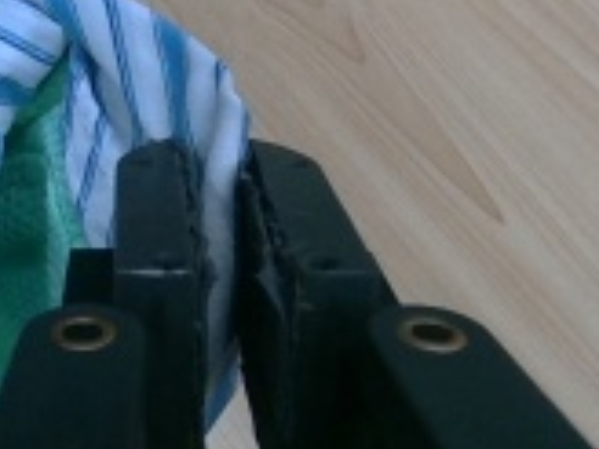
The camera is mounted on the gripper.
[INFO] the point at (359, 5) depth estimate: 0.290 m
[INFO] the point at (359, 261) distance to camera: 0.078 m
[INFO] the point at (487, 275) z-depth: 0.268 m
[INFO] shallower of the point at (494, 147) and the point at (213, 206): The point at (213, 206)
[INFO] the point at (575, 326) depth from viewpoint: 0.272 m
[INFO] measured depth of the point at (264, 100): 0.262 m
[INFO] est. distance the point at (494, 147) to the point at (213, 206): 0.211 m
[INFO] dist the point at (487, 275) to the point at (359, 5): 0.104 m
